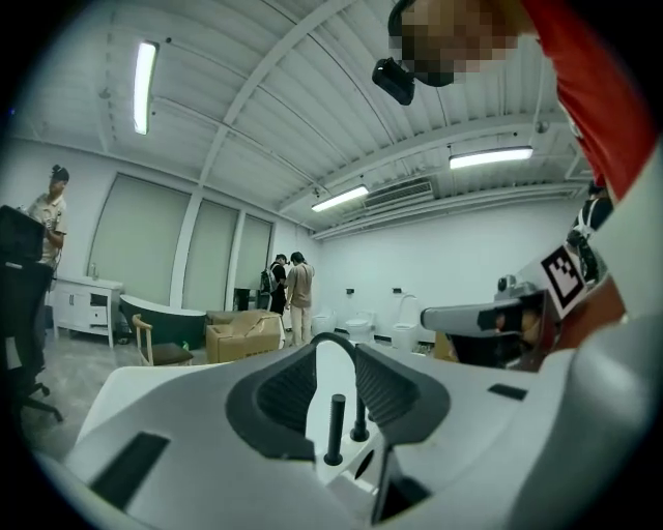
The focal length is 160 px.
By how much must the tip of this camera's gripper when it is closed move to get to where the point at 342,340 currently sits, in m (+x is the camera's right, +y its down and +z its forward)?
(0.014, 0.139, 0.265)

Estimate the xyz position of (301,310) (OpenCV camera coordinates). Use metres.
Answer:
(-0.497, 0.714, 2.376)

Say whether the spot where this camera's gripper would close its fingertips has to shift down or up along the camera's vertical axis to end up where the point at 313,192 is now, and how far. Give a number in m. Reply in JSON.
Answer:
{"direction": "up", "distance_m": 1.221}

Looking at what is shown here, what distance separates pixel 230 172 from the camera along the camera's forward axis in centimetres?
222.9

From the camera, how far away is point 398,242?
125.07 inches

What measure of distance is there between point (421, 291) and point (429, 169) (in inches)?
84.82

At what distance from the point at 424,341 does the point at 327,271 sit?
2814 mm

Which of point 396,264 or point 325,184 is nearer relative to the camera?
point 325,184

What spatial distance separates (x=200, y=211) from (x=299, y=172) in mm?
2075

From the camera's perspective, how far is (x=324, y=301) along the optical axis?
4147 millimetres

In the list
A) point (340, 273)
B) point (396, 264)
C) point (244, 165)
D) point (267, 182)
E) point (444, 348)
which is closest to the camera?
point (444, 348)

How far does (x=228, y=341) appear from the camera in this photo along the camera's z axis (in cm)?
131.5

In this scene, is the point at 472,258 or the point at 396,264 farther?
the point at 396,264

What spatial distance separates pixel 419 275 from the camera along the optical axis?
2818 millimetres

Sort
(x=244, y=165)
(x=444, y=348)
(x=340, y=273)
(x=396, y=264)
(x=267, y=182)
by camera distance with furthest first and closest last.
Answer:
(x=340, y=273) → (x=396, y=264) → (x=267, y=182) → (x=244, y=165) → (x=444, y=348)

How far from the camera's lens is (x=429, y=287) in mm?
2669

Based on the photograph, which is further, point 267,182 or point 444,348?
point 267,182

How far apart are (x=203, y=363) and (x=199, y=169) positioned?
308.3 cm

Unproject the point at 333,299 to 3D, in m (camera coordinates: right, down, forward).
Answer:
(-0.015, 0.908, 3.985)

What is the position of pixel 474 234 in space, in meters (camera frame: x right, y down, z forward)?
(2.579, -0.554, 2.260)

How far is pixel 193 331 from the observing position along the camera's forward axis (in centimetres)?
164.1

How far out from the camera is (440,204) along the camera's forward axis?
7.675 ft

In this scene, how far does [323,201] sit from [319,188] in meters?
0.233

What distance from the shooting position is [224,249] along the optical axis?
2713mm

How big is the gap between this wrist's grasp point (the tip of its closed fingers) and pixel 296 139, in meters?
2.442

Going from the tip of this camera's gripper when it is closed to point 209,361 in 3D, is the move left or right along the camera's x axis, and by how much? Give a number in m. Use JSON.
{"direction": "left", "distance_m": 1.484}

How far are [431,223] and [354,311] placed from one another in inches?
100.03
